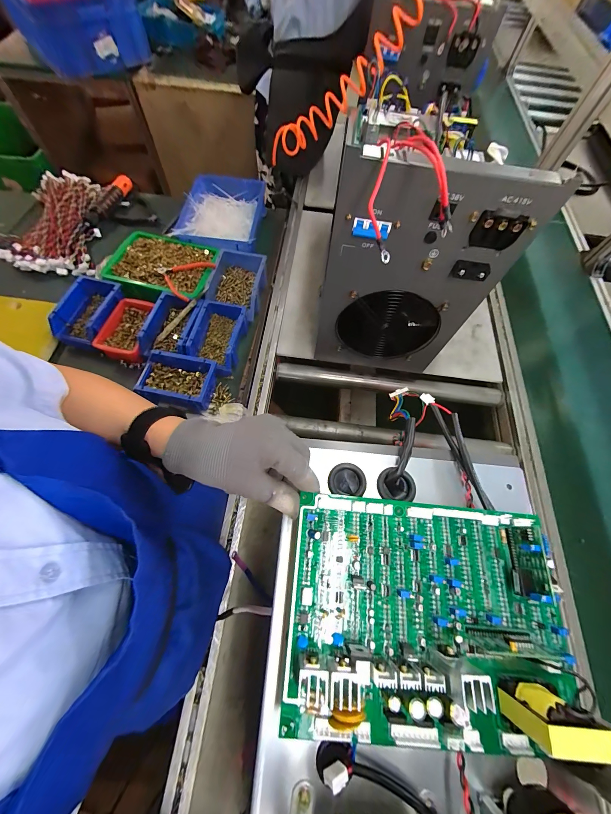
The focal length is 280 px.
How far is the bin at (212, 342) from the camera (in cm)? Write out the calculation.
Edge pixels: (244, 309), (220, 373)
True span across the view: about 15.9 cm
Apparent span = sqrt((244 - 220)^2 + (373 - 309)^2) = 68 px
Depth = focal length * true span / apparent span = 280 * 15.9 / 68 = 65.5 cm
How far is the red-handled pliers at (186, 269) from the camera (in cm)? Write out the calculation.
Edge pixels: (210, 261), (181, 300)
True span across the view: about 11.8 cm
Apparent span = sqrt((210 - 181)^2 + (300 - 261)^2) = 49 px
Depth = focal length * true span / apparent span = 280 * 11.8 / 49 = 67.4 cm
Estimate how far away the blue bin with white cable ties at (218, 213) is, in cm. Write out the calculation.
Edge pixels: (179, 214), (264, 214)
True span across the view: about 24.7 cm
Apparent span = 264 - 179 = 85 px
Depth = focal length * true span / apparent span = 280 * 24.7 / 85 = 81.4 cm
